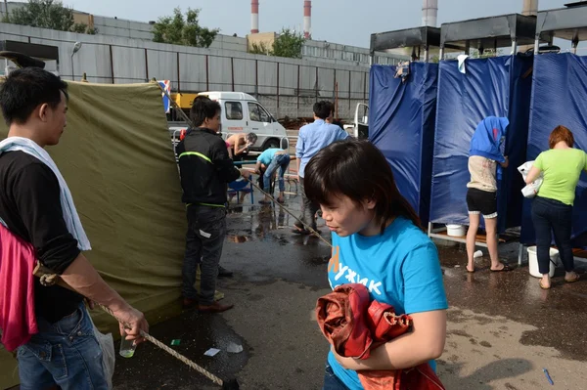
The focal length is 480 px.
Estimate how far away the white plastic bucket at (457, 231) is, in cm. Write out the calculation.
Edges: (446, 230), (465, 231)
Actual span ≈ 26.7 cm
Span in the image = √((465 − 446)² + (231 − 230)²) = 19 px
Distance from the camera = focal length × actual span / span in the image = 480 × 26.7 / 19 = 674.5 cm
